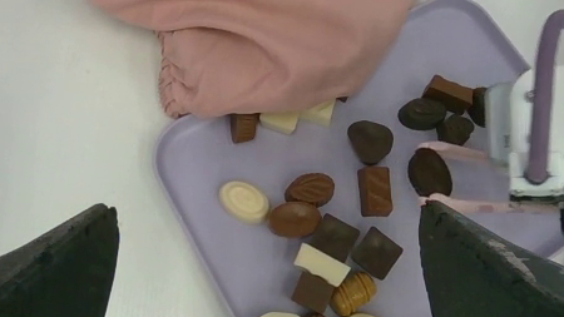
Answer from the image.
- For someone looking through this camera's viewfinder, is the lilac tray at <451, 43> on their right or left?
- right
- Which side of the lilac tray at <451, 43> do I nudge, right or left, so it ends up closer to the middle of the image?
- right
